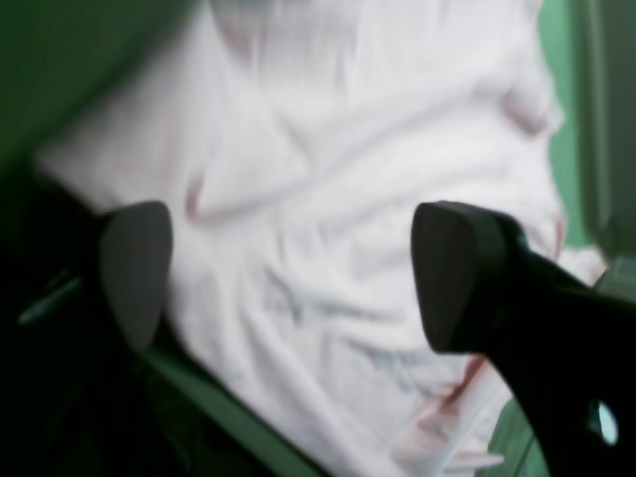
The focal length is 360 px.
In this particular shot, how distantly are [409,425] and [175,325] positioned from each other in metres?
0.27

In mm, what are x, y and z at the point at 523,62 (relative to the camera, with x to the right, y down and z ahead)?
(227, -194, 410)

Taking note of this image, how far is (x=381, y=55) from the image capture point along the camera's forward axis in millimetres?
279

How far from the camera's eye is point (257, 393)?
0.24 meters

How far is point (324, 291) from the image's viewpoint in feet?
0.89

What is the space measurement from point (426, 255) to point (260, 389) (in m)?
0.19

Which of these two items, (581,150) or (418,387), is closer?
(418,387)

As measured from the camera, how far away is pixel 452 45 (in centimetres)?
33.2

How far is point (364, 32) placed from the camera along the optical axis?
0.27m

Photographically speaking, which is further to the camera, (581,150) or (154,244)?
(581,150)

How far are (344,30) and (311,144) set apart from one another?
0.283ft

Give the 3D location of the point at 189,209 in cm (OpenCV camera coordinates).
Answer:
(-7.3, -1.6, 20.1)

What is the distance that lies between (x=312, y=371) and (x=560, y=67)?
1.732 ft

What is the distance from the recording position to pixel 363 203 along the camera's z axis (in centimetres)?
28.7

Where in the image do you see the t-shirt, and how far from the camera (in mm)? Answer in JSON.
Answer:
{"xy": [344, 198], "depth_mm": 272}

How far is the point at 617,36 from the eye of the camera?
0.58 m

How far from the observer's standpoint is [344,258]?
28.0 centimetres

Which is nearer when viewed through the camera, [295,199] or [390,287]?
[295,199]
